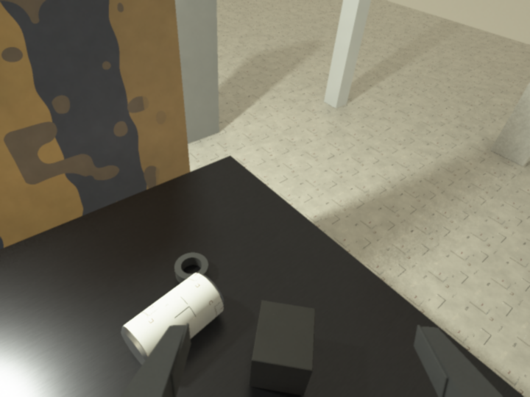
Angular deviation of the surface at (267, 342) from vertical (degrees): 90 deg
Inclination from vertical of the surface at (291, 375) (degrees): 0 deg
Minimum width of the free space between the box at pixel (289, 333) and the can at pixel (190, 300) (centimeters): 5 centimetres
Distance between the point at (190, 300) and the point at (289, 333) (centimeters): 13 centimetres
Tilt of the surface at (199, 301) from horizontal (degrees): 31 deg
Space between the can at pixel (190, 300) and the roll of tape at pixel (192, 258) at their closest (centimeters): 1 centimetre
